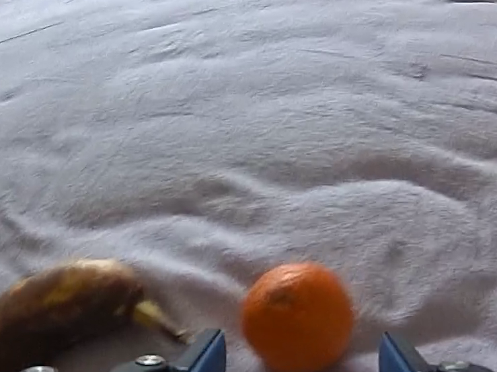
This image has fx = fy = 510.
Query: If the brown banana were pushed straight away from the orange at (298, 319), which way would it move from the camera's view, right or left?
Result: Left.
Query: To push the brown banana toward the orange at (298, 319), should I put my hand on the right or left side of the brown banana, as seen from the camera?
Result: Left.
